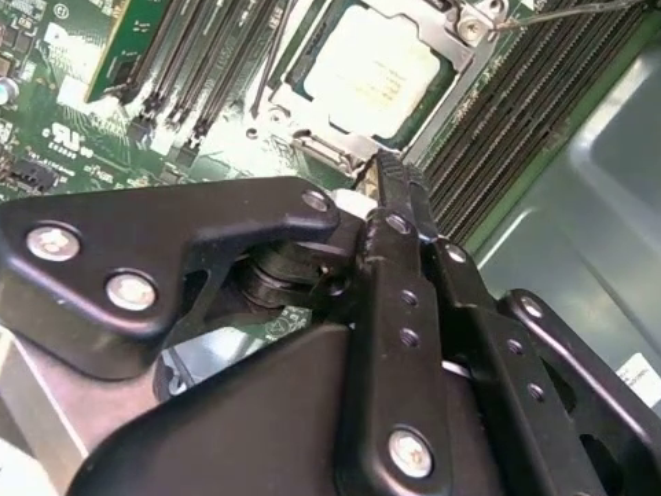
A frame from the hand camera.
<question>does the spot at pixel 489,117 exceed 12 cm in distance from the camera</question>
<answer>yes</answer>
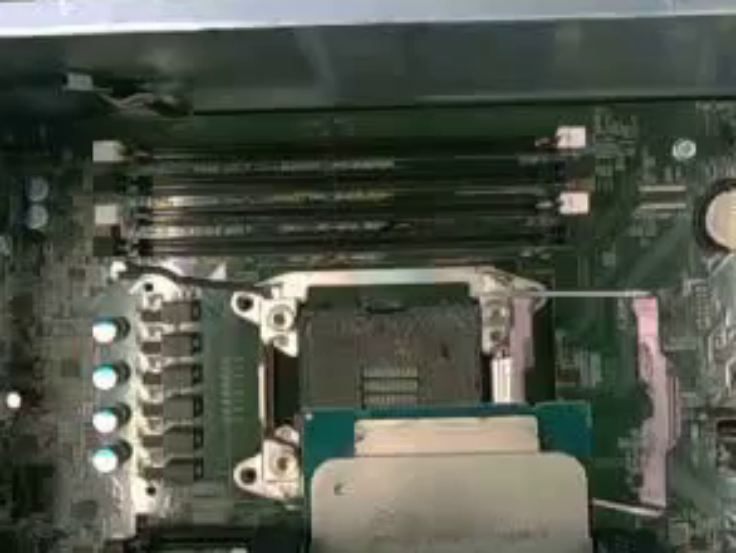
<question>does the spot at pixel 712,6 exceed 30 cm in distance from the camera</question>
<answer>no</answer>
